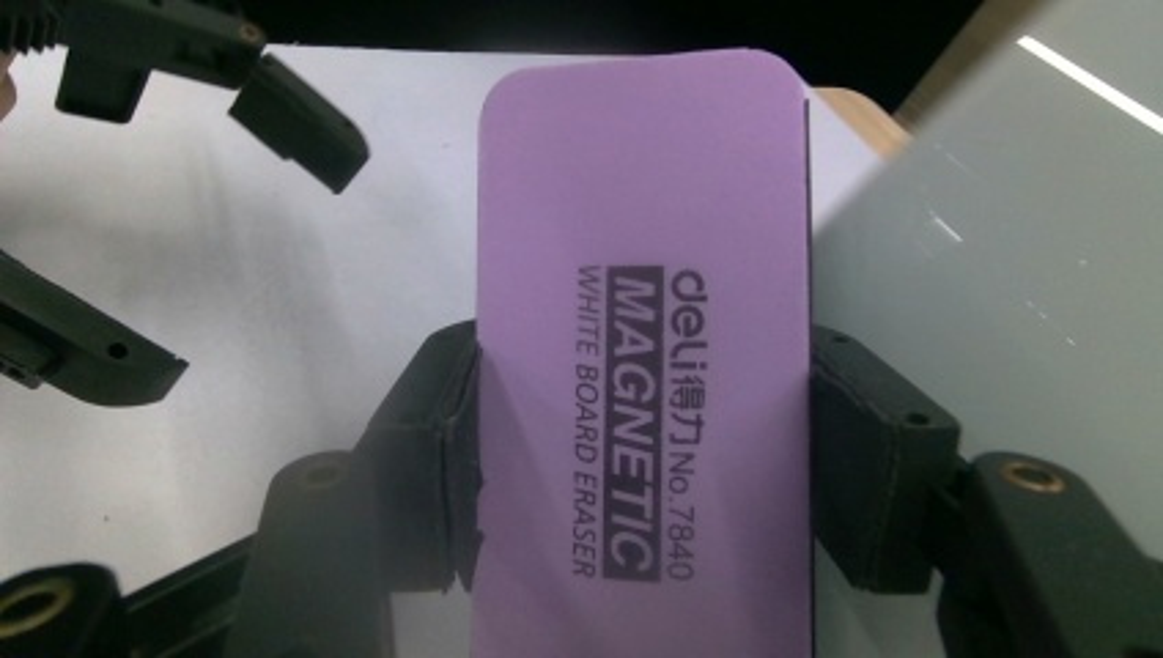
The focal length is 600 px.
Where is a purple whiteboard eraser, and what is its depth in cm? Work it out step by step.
Position in the image: (643, 563)
Opposite edges: (484, 355), (807, 355)
Apparent size = 807 - 484 = 323 px
True size: about 4.3 cm
Depth = focal length * true size / apparent size = 600 * 4.3 / 323 = 8.0 cm
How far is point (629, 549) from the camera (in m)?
0.077
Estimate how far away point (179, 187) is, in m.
0.243
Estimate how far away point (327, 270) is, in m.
0.234
